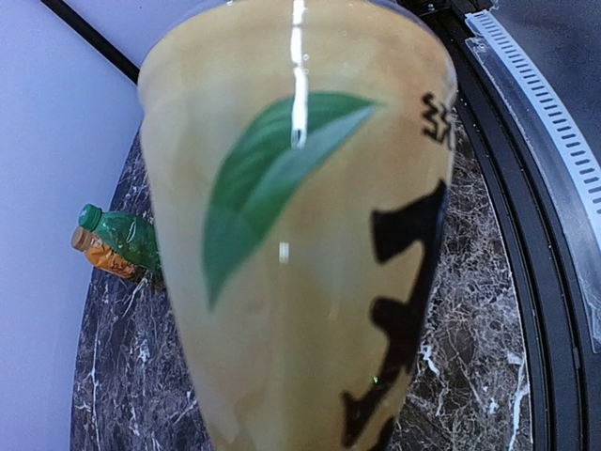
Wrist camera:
Is the spot at pixel 52,390 nearer to the camera than the spot at pixel 450,278, or the other way round?
the spot at pixel 450,278
If I drew a straight line from the spot at pixel 450,278 to the spot at pixel 534,255, how long would it be?
8.1 cm
How far back from the lens is the spot at pixel 23,159?
50.9 cm
Can you tell me which is farther away, the spot at pixel 477,170 or the spot at pixel 534,255?
the spot at pixel 477,170
Need depth of the spot at pixel 555,319 from the camera.
19.1 cm
Give me the direct distance from the spot at pixel 555,319 to the spot at pixel 477,170.
16.0 cm
Please report the distance between the lens and the spot at pixel 474,122.
30.6 cm
